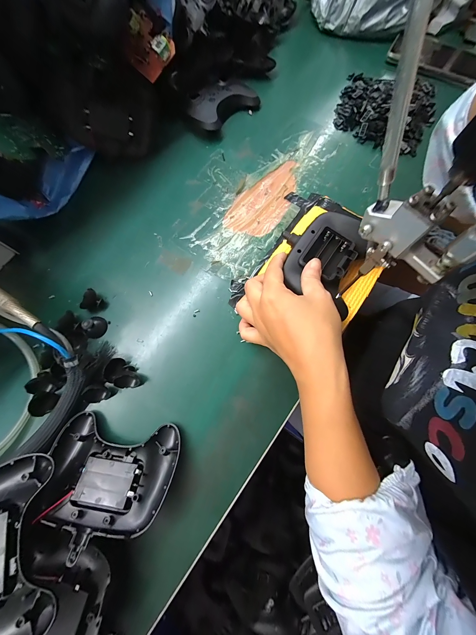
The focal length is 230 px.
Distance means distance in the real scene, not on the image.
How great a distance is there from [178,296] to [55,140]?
0.917 ft

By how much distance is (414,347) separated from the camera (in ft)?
0.710

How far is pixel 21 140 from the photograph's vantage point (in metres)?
0.287

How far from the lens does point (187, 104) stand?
1.191 feet

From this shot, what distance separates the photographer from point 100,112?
0.325 metres

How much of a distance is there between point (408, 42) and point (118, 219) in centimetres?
34.2

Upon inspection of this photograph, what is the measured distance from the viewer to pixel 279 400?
0.834ft

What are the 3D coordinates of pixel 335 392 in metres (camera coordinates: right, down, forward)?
(0.072, 0.056, 0.174)

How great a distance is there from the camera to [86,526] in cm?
20.5

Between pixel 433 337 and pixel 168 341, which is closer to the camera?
pixel 433 337

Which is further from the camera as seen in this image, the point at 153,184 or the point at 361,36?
the point at 361,36

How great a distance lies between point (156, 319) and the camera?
0.289 m

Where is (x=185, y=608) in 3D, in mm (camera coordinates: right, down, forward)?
(-124, 689, 556)

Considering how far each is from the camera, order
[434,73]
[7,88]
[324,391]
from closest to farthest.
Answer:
[324,391]
[7,88]
[434,73]

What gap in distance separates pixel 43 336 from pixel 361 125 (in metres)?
0.520

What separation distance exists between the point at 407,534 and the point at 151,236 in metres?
0.391

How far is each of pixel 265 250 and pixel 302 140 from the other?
207 millimetres

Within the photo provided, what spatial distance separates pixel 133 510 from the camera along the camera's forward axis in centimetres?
21.2

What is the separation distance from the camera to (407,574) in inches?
6.21

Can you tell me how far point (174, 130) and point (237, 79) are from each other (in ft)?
0.487

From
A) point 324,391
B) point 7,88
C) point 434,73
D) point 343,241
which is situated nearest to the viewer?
point 324,391

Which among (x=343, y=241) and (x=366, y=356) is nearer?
(x=343, y=241)

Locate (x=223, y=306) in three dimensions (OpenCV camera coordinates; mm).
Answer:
(-18, -14, 291)
